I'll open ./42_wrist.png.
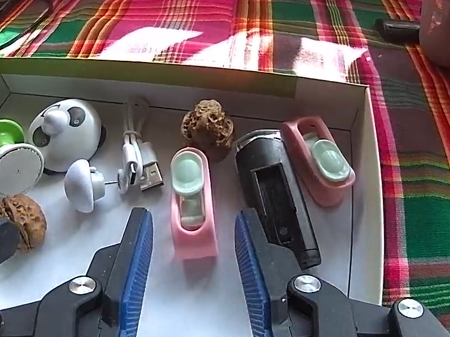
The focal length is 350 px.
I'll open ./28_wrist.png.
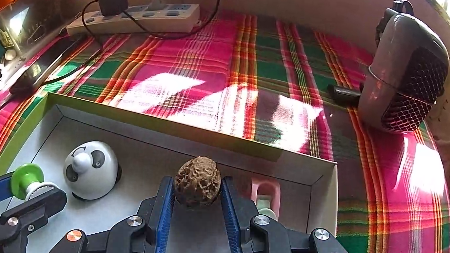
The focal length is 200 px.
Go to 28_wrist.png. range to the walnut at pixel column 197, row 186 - 10.2 cm
